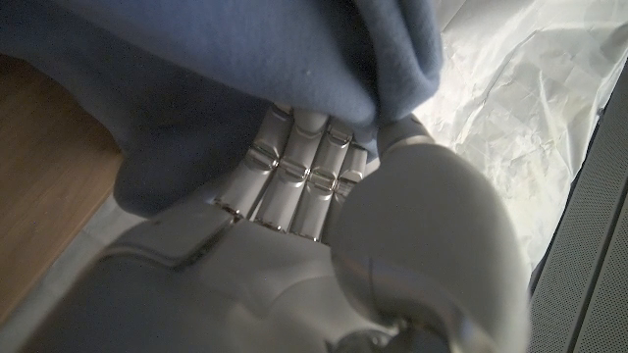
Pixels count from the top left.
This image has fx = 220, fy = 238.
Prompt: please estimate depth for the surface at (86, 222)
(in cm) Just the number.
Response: 41.4

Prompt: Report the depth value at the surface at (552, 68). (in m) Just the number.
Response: 0.537

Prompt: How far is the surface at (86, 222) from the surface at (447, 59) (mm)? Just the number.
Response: 782

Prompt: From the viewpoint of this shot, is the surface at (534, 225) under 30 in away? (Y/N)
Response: Y.

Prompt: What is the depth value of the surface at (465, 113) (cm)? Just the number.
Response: 50.2

